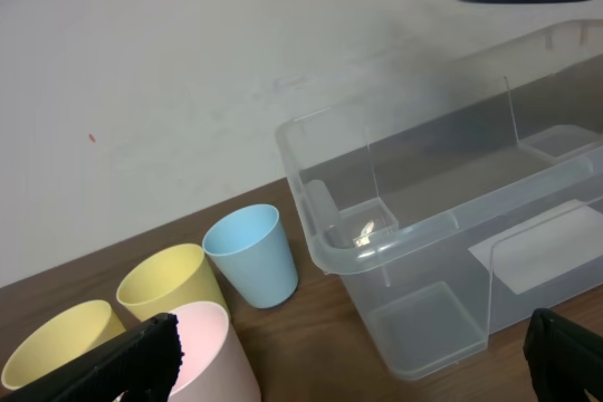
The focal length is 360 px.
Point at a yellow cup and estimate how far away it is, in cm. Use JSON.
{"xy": [165, 278], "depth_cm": 34.7}
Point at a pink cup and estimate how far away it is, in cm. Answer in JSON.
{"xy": [217, 379], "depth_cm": 21.9}
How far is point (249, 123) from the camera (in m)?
0.570
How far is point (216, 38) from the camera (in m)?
0.509
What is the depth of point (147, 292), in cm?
33.5
